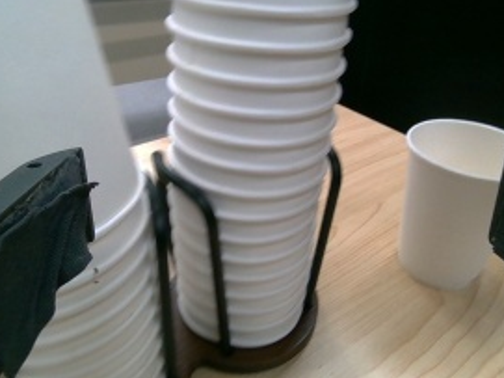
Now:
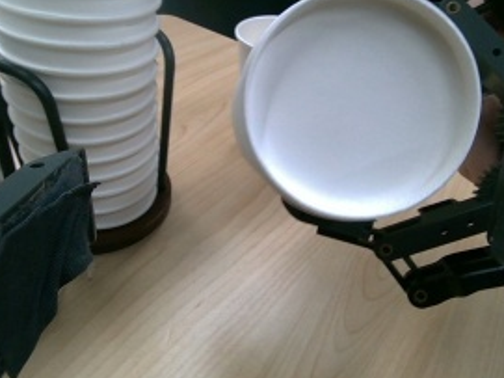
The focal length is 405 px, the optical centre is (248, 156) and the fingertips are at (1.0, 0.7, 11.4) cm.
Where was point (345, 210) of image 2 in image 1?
out of view
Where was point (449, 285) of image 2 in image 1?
out of view
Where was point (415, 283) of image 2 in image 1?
out of view
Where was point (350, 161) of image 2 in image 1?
out of view
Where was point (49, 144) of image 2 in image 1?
[205, 258]
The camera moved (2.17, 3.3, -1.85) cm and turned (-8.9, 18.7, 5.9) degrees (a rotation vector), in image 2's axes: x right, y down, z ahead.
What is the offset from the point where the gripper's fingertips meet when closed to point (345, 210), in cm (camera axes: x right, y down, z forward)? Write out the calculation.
In image 1: out of view, so can't triangulate
Depth by eye ~ 11.9 cm
Right of the camera = (x - centre x) * depth / focal length = (345 - 248) * 11.9 / 405 = 2.9 cm
Down from the camera = (y - centre y) * depth / focal length = (210 - 156) * 11.9 / 405 = 1.6 cm
From the fingertips = (right, down, depth) - fingertips = (2.9, 1.6, 11.9) - (1.0, 0.7, 11.4) = (1.9, 0.9, 0.5) cm
Is that point where the fingertips would close? yes
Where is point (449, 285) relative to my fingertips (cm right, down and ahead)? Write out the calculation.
In image 1: out of view, so can't triangulate
Depth by eye ~ 15.5 cm
Right of the camera = (x - centre x) * depth / focal length = (449 - 248) * 15.5 / 405 = 7.7 cm
Down from the camera = (y - centre y) * depth / focal length = (285 - 156) * 15.5 / 405 = 4.9 cm
From the fingertips = (right, down, depth) - fingertips = (7.7, 4.9, 15.5) - (1.0, 0.7, 11.4) = (6.7, 4.2, 4.1) cm
Is that point where the fingertips would close? no
